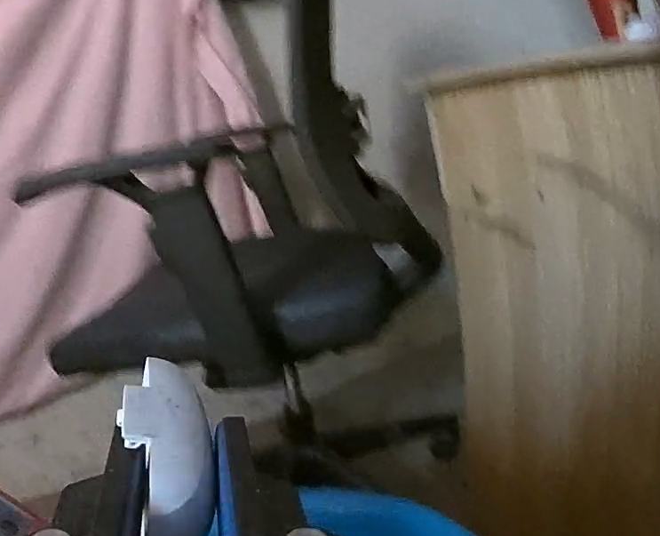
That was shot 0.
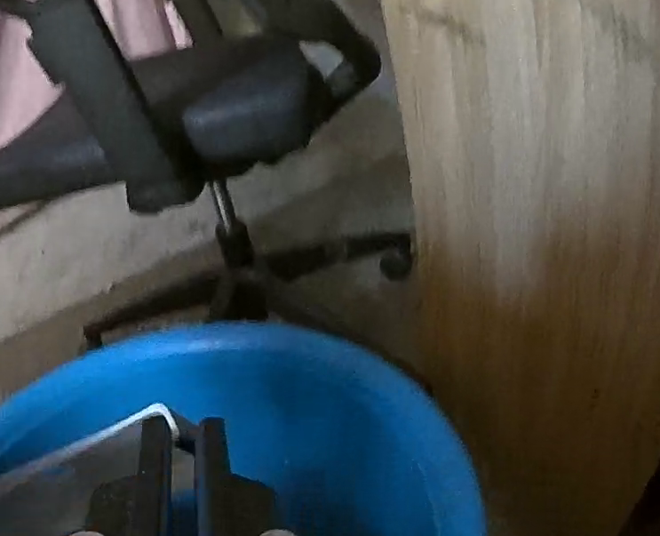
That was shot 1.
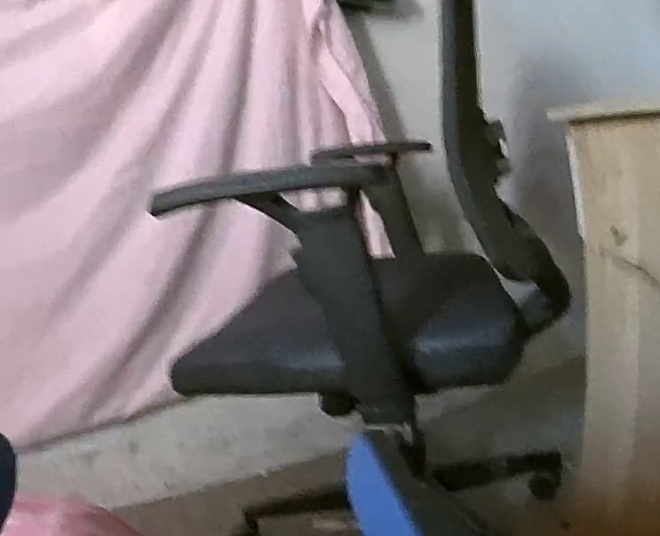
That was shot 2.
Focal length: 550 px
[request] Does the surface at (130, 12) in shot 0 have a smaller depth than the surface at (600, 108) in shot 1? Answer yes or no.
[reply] No.
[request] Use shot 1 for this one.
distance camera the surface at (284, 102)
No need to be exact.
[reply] 50 cm.
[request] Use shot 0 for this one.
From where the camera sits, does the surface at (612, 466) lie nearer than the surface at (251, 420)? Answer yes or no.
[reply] Yes.
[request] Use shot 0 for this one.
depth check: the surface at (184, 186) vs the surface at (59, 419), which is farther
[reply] The surface at (59, 419).
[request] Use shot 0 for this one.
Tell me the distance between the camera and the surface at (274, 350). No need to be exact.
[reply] 55 cm.
